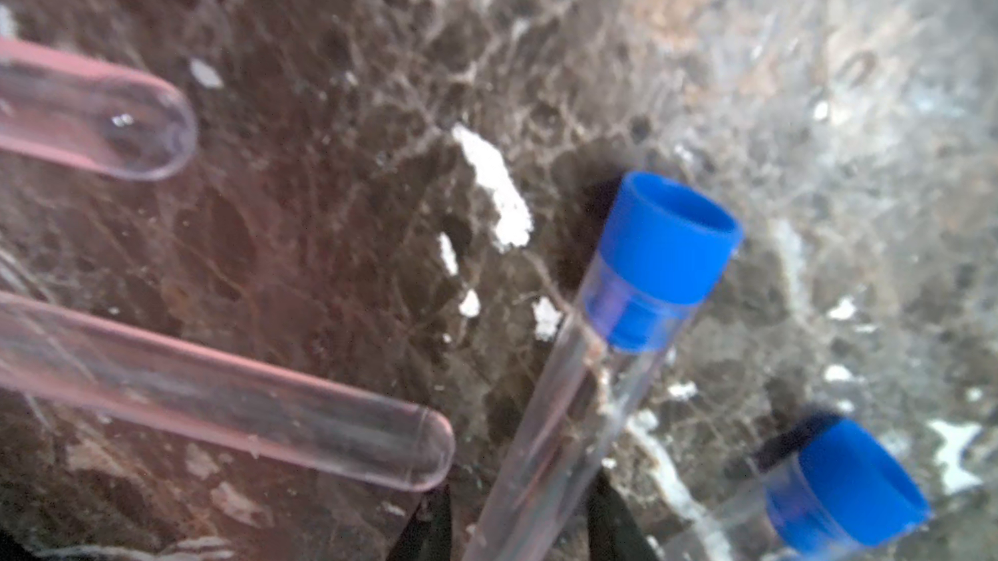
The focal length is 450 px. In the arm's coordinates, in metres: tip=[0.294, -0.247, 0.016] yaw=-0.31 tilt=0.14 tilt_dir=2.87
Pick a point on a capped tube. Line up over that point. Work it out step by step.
Capped tube: at (551, 418)
Where the gripper would land: (514, 506)
Gap right in the picture ≈ 0.008 m
Gap up in the picture ≈ 0.026 m
Picture right, in the arm's axes = (cos(yaw), sin(yaw)) = (cos(-0.31), sin(-0.31)) = (0.952, -0.305)
Picture up, in the arm's axes = (-sin(yaw), cos(yaw)) = (0.305, 0.952)
Move = gap right · picture right + gap up · picture up = 0.008 · (0.952, -0.305) + 0.026 · (0.305, 0.952) = (0.016, 0.022) m
New position = tip + move = (0.294, -0.247) + (0.016, 0.022) = (0.310, -0.225) m
Distance to move = √(0.016² + 0.022²) = 0.027 m
Lined up already (within 0.02 m)? 0.027 ≥ 0.02, so no
